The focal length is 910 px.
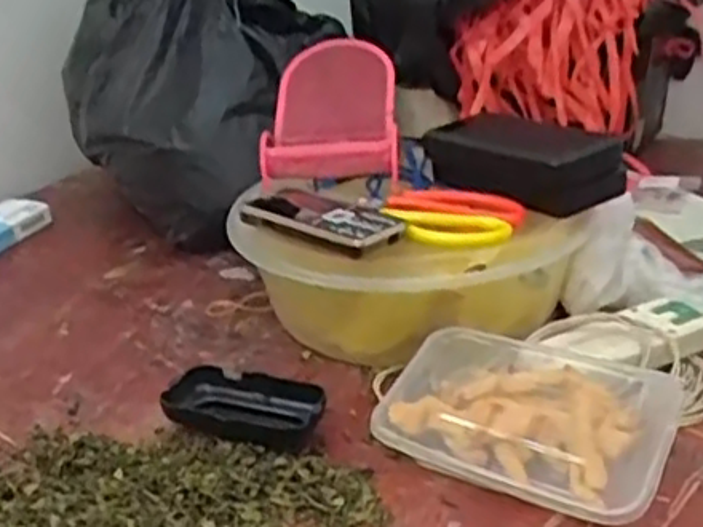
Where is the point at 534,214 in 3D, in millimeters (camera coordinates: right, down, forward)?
(133, -35, 663)

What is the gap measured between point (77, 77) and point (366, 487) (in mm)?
598

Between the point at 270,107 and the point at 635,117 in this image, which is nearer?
the point at 270,107

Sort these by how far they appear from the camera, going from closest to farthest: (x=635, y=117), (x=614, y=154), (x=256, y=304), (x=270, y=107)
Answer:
(x=614, y=154)
(x=256, y=304)
(x=270, y=107)
(x=635, y=117)

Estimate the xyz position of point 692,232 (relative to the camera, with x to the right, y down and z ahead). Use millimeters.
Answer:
(304, -28, 821)

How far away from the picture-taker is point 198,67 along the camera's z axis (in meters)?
0.847

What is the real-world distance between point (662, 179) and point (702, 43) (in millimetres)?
248

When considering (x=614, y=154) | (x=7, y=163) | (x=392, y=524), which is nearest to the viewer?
(x=392, y=524)

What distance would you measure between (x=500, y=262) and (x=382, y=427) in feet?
0.477

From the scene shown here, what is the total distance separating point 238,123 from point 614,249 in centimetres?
37.3

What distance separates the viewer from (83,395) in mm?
657

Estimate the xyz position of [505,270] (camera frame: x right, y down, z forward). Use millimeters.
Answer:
(104, 5, 615)

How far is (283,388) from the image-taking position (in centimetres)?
61.2

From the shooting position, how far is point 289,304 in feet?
2.377

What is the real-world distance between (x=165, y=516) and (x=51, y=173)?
144.2cm

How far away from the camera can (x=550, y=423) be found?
22.11 inches

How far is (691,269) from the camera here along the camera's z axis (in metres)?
0.740

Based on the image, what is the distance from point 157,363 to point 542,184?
0.321 meters

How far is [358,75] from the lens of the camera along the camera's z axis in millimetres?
818

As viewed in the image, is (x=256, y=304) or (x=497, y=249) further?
(x=256, y=304)

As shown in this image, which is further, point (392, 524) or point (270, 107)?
point (270, 107)

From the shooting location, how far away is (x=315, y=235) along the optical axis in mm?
633

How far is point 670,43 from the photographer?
3.315 ft
